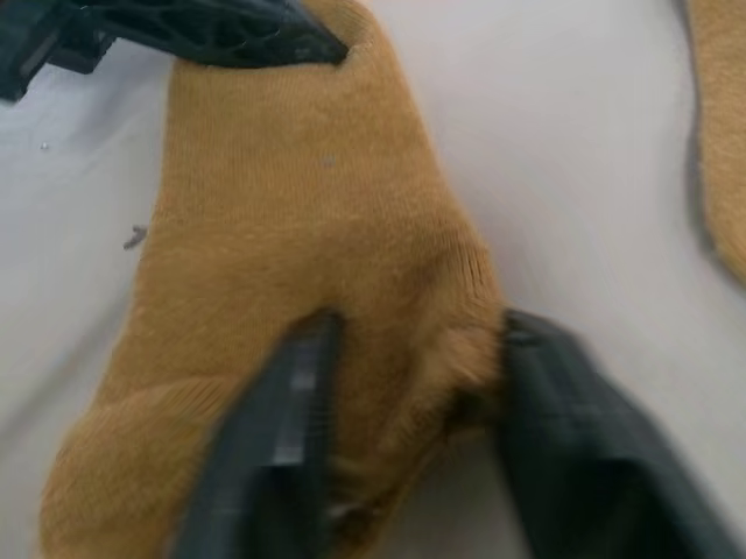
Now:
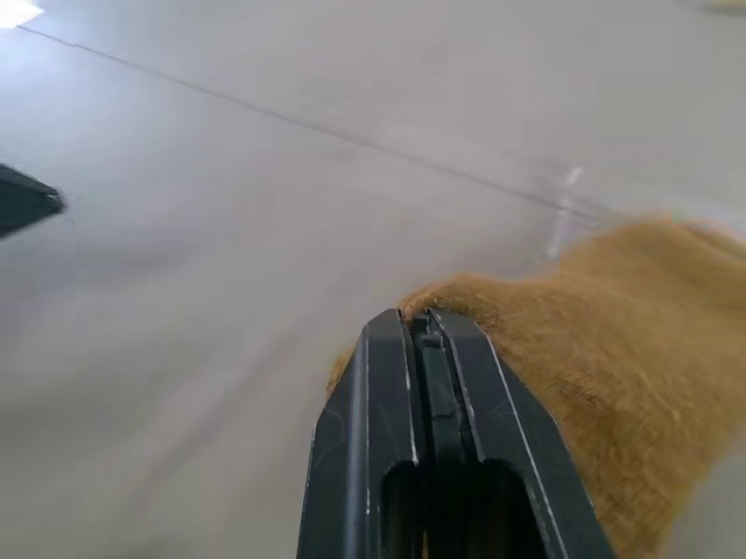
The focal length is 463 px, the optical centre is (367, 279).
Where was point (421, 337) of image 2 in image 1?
on the gripper
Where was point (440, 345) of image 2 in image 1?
on the gripper
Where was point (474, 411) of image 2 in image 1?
on the gripper
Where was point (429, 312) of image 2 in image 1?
on the gripper
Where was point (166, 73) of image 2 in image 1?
out of view
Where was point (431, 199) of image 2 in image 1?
out of view
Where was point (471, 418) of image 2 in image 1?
on the gripper
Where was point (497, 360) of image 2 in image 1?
on the gripper
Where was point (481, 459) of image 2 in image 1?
on the gripper
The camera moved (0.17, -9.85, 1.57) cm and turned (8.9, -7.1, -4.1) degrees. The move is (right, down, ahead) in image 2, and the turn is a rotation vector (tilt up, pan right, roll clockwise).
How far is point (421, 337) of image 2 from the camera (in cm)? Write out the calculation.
In image 1: it moves with the camera, so can't triangulate
Estimated depth ≈ 8.0 cm
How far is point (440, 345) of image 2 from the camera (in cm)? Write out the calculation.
In image 1: it moves with the camera, so can't triangulate
Estimated depth ≈ 7.6 cm
